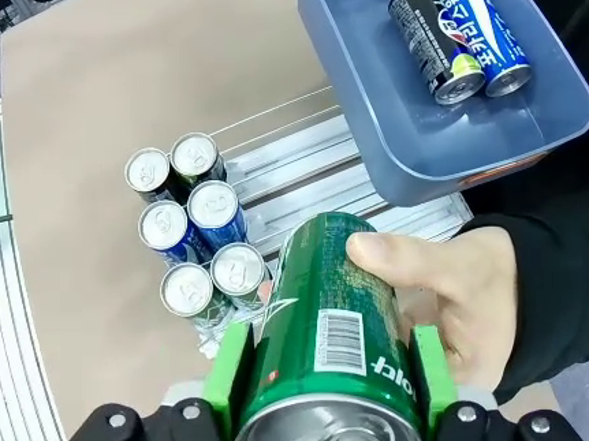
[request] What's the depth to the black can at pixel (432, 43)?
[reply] 406 millimeters
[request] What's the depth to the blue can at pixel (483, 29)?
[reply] 404 millimeters
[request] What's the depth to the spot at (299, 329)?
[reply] 142 millimeters
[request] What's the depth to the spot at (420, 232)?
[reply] 610 millimeters
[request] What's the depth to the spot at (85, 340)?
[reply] 591 millimeters
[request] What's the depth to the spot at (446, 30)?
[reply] 406 millimeters
